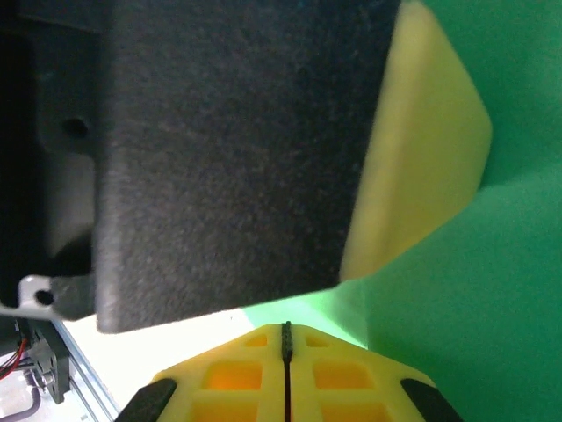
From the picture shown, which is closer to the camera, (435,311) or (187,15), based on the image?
(187,15)

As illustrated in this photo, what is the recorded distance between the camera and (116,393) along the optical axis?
235 mm

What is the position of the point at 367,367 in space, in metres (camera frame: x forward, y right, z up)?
(0.067, 0.017, -0.030)

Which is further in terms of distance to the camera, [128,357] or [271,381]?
[128,357]

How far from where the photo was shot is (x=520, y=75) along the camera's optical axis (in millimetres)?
63

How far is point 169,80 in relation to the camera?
1.44 inches

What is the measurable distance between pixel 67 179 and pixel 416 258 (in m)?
0.073

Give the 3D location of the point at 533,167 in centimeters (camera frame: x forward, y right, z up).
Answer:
(6.5, 4.8, 0.9)

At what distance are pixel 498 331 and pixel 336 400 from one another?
42mm

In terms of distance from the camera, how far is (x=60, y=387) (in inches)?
12.00

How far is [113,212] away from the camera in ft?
0.132

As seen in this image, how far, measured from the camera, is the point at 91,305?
2.08 inches

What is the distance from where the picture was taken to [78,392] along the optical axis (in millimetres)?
297

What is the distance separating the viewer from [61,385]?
0.305 meters

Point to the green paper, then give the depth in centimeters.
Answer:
(492,289), 7.3 centimeters

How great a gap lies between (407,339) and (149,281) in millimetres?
70

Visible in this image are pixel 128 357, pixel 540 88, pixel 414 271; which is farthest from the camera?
pixel 128 357
